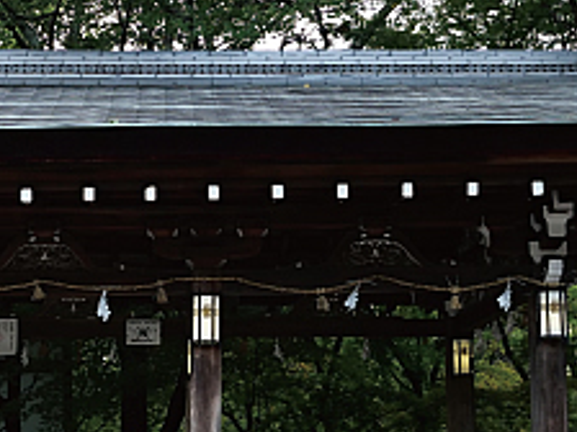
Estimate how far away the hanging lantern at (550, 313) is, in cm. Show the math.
Opposite edges: (552, 288), (553, 338)
Actual size ≈ 38.1 cm
Size in the image = √((553 − 552)² + (338 − 288)²) = 50 px
Focal length ≈ 1000 px
Depth = focal length × actual size ÷ size in the image = 1000 × 38.1 ÷ 50 = 762.0 cm
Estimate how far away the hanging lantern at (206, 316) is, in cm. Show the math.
Opposite edges: (206, 294), (206, 344)
Actual size ≈ 37.8 cm
Size in the image = 344 − 294 = 50 px
Depth = focal length × actual size ÷ size in the image = 1000 × 37.8 ÷ 50 = 756.0 cm
